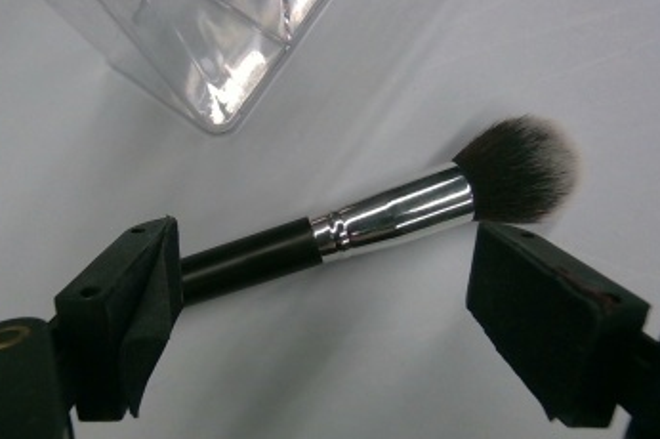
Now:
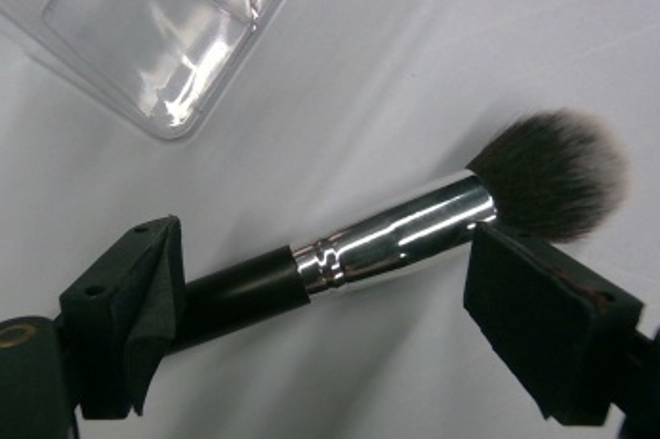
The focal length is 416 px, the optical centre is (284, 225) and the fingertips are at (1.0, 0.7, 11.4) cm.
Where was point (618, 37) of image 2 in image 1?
[586, 61]
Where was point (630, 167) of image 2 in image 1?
[580, 160]
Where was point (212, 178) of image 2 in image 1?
[248, 165]
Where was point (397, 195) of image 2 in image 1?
[396, 180]
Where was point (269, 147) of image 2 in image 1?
[296, 141]
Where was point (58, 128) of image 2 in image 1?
[129, 122]
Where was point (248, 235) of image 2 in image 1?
[275, 210]
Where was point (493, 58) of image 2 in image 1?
[480, 74]
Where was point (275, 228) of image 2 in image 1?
[297, 204]
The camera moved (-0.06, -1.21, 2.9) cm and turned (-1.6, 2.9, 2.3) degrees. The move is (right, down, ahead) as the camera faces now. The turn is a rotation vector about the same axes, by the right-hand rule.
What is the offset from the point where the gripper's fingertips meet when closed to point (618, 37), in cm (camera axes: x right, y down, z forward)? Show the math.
In image 1: (586, 61)
Lens distortion: small
Corrected for the turn = (586, 61) rotated by (1.6, -2.9, -2.3) degrees = (551, 42)
Shift in x = 551 - 618 = -67 px
Pixels from centre = 551 - 284 = 267 px
Depth = (focal length × move right - pixels from centre × move ahead) / shift = (416 × (-0.06) - 267 × 2.9) / (-67) = (-24.96 - 774.3) / (-67) = -799.26 / (-67) = 11.9 cm
Right of the camera ≈ 9.7 cm
Down from the camera ≈ -5.5 cm
From the fingertips = (right, down, depth) - fingertips = (9.7, -5.5, 11.9) - (1.0, 0.7, 11.4) = (8.7, -6.2, 0.5) cm
Would closing now pinch that exact spot? no
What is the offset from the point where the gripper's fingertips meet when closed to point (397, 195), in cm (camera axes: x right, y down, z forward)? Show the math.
In image 1: (396, 180)
Lens distortion: small
Corrected for the turn = (396, 180) rotated by (1.6, -2.9, -2.3) degrees = (372, 165)
Shift in y = 165 - 195 = -30 px
Pixels from centre = 165 - 225 = -60 px
Depth = (focal length × move down - pixels from centre × move ahead) / shift = (416 × (-1.21) - (-60) × 2.9) / (-30) = (-503.36 - (-174)) / (-30) = -329.36 / (-30) = 11.0 cm
Right of the camera = (x - centre x) × depth / focal length = (397 - 284) × 11.0 / 416 = 3.0 cm
Down from the camera = (y - centre y) × depth / focal length = (195 - 225) × 11.0 / 416 = -0.8 cm
From the fingertips = (right, down, depth) - fingertips = (3.0, -0.8, 11.0) - (1.0, 0.7, 11.4) = (2.0, -1.5, -0.4) cm
Would closing now pinch that exact spot? maybe
